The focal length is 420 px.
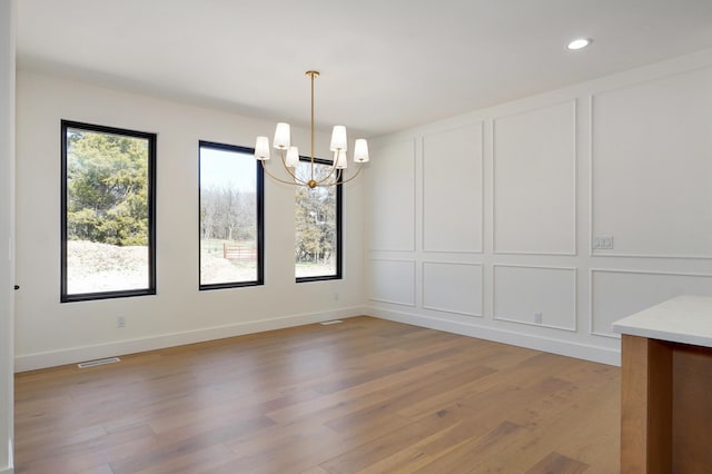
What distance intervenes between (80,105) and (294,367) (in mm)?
3242

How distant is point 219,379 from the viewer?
348 centimetres

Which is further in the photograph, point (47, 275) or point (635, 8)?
point (47, 275)

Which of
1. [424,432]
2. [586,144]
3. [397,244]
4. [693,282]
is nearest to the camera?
[424,432]

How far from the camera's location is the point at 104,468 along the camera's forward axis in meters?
2.14

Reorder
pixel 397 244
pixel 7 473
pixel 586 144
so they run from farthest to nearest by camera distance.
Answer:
pixel 397 244, pixel 586 144, pixel 7 473

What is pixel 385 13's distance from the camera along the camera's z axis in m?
2.81

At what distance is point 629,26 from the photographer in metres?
2.97

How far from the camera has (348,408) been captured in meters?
2.89

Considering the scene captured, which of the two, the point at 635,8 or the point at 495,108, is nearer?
the point at 635,8

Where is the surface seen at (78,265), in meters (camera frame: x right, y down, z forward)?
(-2.72, 0.28, 4.10)

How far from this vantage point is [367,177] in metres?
6.43

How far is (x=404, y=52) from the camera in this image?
11.2 ft

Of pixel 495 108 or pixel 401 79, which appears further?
pixel 495 108

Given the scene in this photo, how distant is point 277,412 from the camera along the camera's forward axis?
9.29ft

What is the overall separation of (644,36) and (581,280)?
2173 mm

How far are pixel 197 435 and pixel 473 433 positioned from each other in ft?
5.43

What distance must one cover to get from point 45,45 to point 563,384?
490 centimetres

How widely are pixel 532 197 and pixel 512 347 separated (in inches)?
64.4

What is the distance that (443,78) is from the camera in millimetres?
3951

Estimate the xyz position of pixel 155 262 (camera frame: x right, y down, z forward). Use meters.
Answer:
(-2.17, 0.27, 4.51)

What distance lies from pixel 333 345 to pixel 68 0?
367 centimetres

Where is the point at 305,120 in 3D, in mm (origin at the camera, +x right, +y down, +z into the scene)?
(-650, -1492, 5363)
